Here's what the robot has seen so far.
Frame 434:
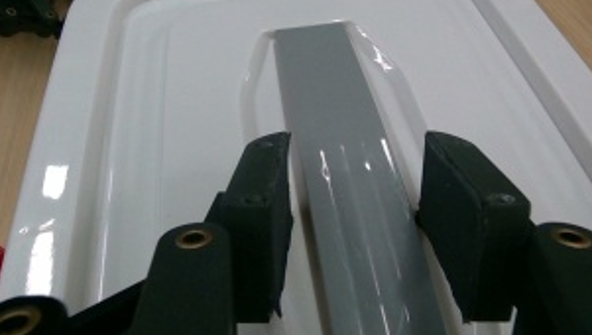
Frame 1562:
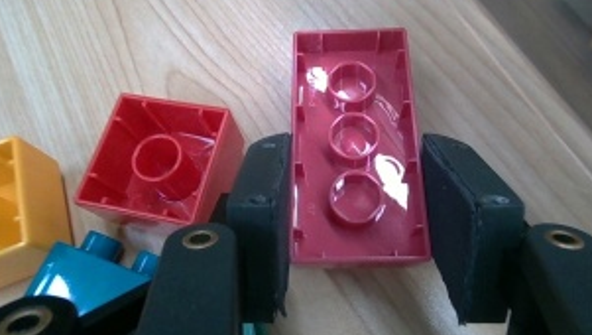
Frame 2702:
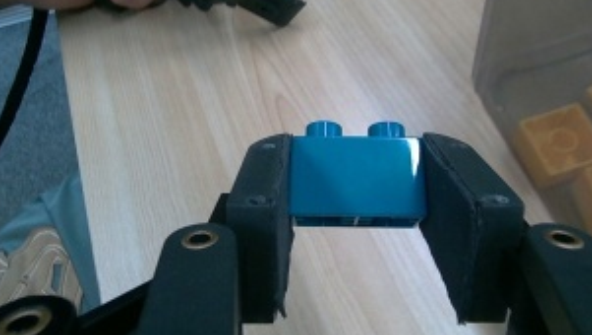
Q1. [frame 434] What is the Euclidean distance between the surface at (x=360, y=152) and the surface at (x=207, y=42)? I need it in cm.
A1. 10.5

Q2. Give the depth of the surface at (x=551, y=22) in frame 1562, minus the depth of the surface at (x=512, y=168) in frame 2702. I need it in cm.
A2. -9.0

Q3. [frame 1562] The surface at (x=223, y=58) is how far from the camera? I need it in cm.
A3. 14.6

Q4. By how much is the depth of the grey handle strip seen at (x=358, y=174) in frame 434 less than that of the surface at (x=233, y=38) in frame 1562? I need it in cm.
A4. 2.5

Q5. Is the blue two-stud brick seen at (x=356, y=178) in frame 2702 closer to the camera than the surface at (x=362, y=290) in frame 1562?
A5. Yes.

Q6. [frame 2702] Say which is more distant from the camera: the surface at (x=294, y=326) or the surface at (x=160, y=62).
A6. surface at (x=160, y=62)

